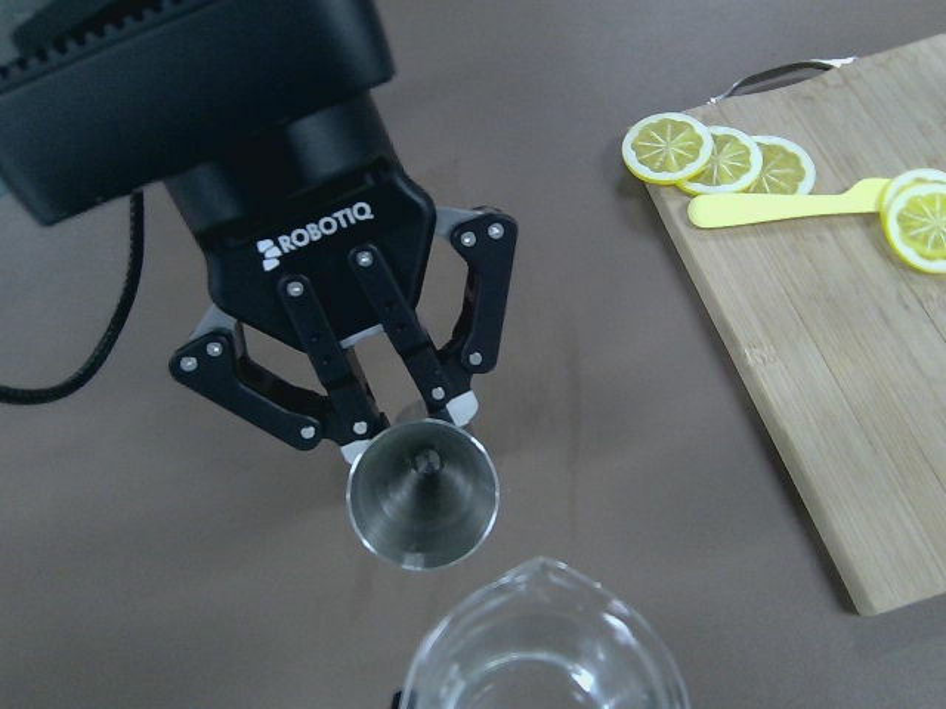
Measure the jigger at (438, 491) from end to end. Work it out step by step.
Actual size ≈ 4.8 cm
Edges: (347, 507), (498, 482)
Size in the image = sqrt((498 - 347)^2 + (507 - 482)^2) = 153 px
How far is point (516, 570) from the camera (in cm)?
37.2
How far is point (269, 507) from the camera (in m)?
0.401
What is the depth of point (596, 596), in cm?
36.2
